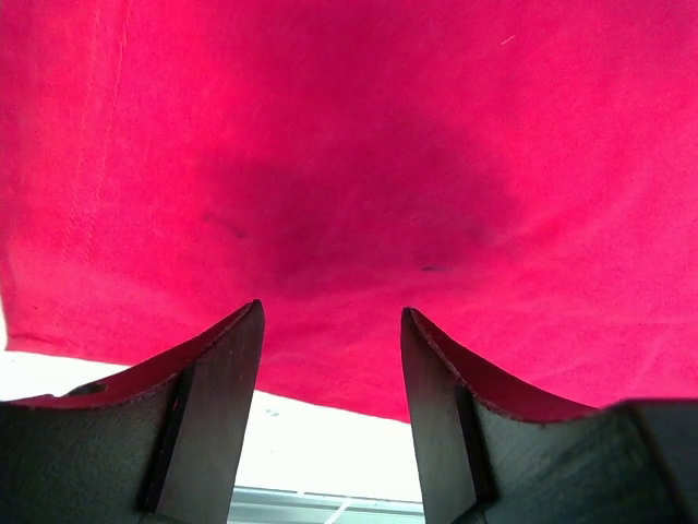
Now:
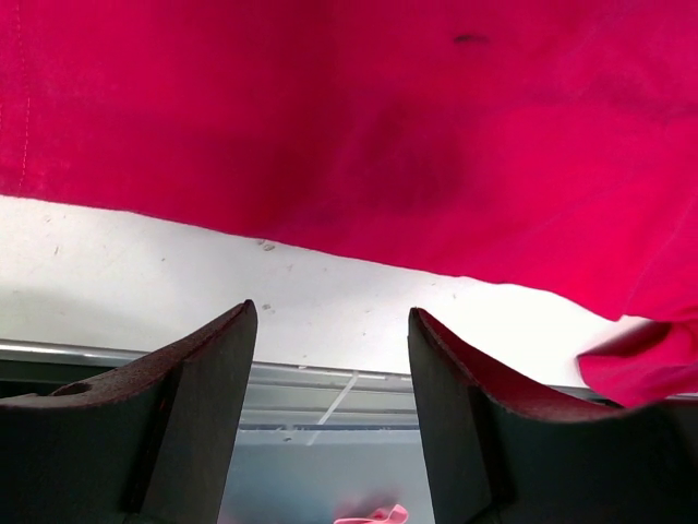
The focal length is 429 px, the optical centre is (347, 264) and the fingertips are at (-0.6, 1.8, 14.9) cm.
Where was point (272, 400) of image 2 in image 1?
[273, 516]
